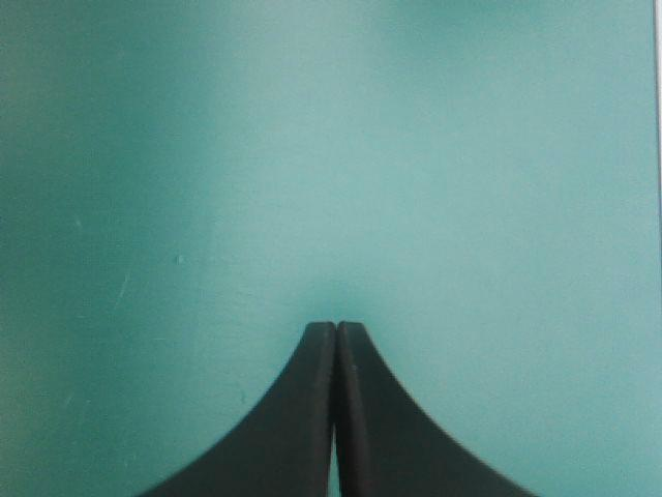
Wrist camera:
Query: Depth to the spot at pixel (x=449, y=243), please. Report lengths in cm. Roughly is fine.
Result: 36 cm
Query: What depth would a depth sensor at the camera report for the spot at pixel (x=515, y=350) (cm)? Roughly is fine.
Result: 34 cm
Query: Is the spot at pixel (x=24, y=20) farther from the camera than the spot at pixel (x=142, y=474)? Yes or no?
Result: Yes
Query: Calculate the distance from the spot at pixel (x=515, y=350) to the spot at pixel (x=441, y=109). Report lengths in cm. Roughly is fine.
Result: 18 cm
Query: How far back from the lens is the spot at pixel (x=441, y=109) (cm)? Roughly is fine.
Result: 37 cm
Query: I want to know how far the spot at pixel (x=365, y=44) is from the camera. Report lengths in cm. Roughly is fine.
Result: 38 cm
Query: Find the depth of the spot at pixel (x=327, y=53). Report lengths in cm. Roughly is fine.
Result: 38 cm
